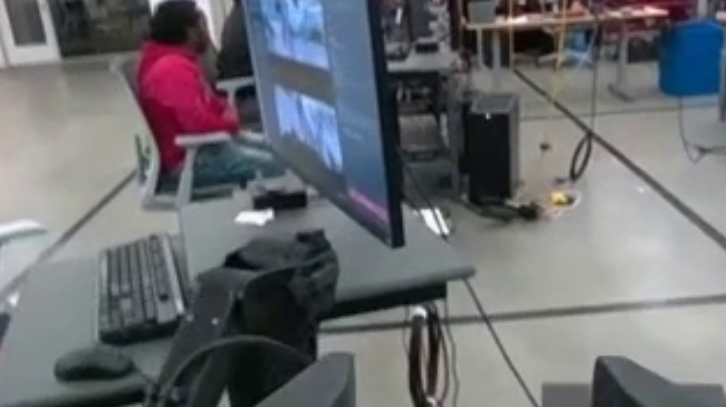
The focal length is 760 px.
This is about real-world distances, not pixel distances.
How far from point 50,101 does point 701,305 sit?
4561 mm

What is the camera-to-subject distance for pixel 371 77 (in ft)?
3.168

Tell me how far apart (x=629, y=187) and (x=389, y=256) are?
11.786ft

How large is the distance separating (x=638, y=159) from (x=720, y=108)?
1.340m

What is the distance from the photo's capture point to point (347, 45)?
101.3cm

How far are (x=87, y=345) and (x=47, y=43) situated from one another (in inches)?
185.39

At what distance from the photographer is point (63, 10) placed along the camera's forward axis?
17.622ft

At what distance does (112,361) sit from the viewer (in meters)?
1.155

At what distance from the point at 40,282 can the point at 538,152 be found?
4228 mm

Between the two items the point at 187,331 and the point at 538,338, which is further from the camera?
the point at 538,338

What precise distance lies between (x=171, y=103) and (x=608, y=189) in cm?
274.4

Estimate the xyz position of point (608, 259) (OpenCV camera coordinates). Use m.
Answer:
(1.195, 0.273, 3.594)

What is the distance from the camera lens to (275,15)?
131.9 centimetres

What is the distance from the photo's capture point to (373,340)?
9.766ft

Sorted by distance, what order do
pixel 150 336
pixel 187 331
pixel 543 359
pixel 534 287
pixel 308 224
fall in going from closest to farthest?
pixel 187 331
pixel 150 336
pixel 308 224
pixel 543 359
pixel 534 287

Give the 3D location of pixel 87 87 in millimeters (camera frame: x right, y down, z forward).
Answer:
(-2003, -838, 5687)

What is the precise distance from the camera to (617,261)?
355.7 cm

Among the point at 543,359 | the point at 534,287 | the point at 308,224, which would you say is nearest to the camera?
the point at 308,224

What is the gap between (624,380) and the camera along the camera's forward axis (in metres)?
0.091

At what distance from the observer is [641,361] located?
2.726 meters

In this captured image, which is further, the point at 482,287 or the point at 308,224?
the point at 482,287

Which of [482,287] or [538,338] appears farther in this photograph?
[482,287]

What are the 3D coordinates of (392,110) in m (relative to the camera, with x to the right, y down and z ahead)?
(0.039, -0.117, 0.970)
